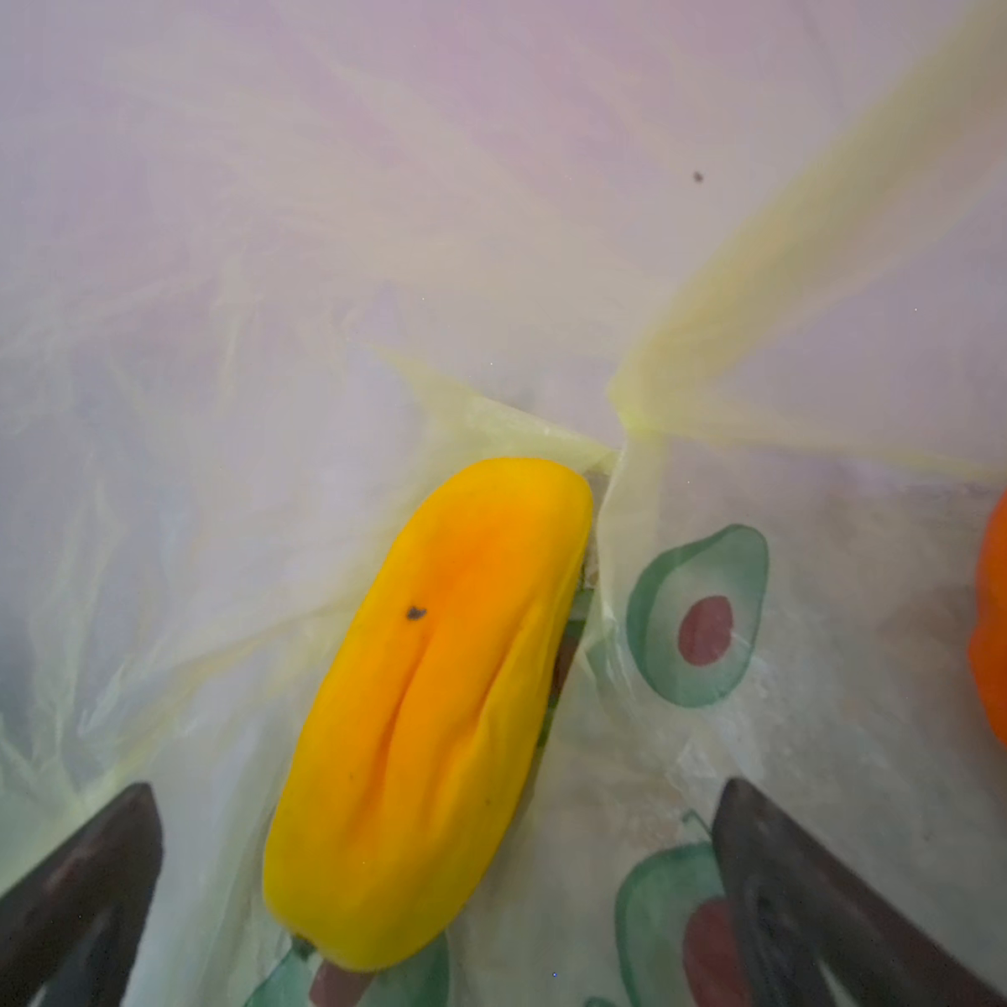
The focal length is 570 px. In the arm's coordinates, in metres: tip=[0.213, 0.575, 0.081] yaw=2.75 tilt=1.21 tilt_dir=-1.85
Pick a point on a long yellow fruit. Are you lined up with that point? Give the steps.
Long yellow fruit: pixel (432, 697)
Going straight down, the gripper lands at: (477, 863)
Gap right in the picture ≈ -0.005 m
Gap up in the picture ≈ 0.027 m
Picture right, in the arm's axes = (cos(yaw), sin(yaw)) = (cos(2.75), sin(2.75)) = (-0.924, 0.382)
Picture up, in the arm's axes = (-sin(yaw), cos(yaw)) = (-0.382, -0.924)
Move = gap right · picture right + gap up · picture up = -0.005 · (-0.924, 0.382) + 0.027 · (-0.382, -0.924) = (-0.006, -0.027) m
New position = tip + move = (0.213, 0.575) + (-0.006, -0.027) = (0.207, 0.548) m
Distance to move = √((-0.006)² + (-0.027)²) = 0.028 m
Lined up (within 0.02 m)? 0.028 ≥ 0.02, so no
